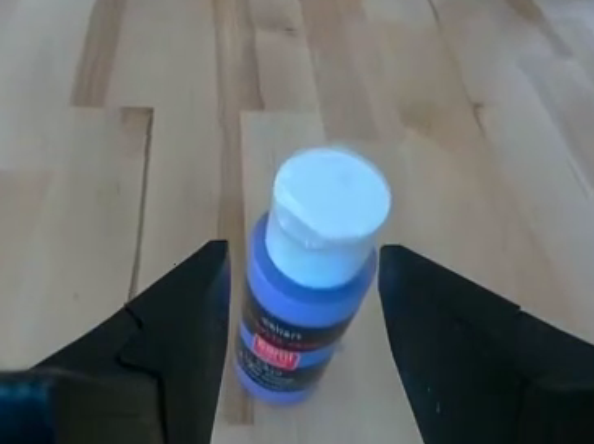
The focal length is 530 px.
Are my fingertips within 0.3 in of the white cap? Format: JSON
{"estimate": false}
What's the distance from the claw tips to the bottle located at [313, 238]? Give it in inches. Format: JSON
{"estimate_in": 0.3}
